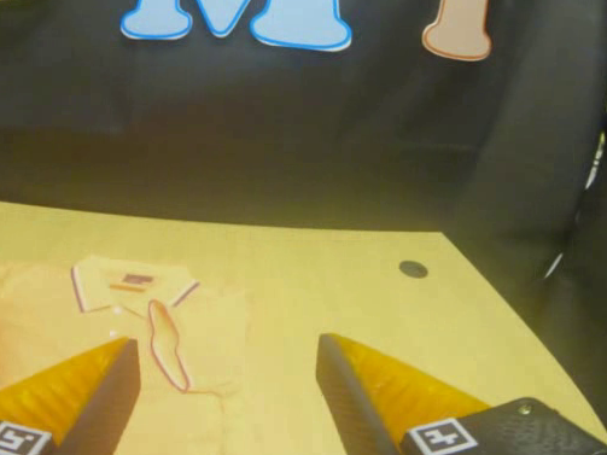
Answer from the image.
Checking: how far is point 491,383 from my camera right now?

Roughly 42.3 centimetres.

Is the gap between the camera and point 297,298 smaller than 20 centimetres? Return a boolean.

False

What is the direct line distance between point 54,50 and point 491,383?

Roughly 85.2 centimetres.

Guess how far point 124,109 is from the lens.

Roughly 53.9 centimetres.

